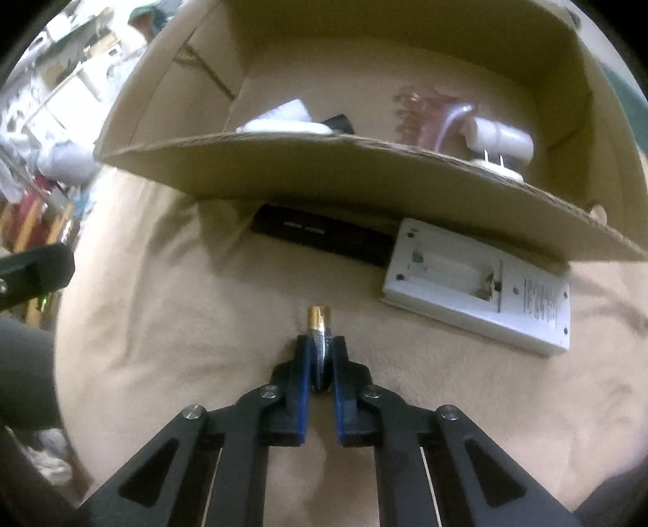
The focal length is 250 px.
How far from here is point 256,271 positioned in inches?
5.25

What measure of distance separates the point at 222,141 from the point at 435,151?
0.14 meters

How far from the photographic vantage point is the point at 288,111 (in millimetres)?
133

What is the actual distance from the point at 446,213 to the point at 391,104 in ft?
0.35

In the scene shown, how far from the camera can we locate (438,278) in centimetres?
10.9

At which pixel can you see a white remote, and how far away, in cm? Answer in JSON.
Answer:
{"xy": [478, 288], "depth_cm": 10.4}

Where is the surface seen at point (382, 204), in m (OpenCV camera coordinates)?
(0.029, -0.037, 0.115)

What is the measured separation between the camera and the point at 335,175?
3.66 inches

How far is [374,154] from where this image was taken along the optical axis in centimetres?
6.9

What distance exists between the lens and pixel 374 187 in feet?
0.32

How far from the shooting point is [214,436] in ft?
0.20

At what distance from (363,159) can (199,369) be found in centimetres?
12.7

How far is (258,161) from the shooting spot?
8.9 cm

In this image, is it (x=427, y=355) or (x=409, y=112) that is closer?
(x=427, y=355)

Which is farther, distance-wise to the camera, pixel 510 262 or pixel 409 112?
pixel 409 112

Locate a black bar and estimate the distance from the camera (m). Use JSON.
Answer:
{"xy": [320, 239], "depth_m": 0.129}

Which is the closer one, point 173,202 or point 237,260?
point 237,260

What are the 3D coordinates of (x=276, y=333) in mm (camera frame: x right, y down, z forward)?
(-23, 26, 121)

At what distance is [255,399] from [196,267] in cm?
9.7
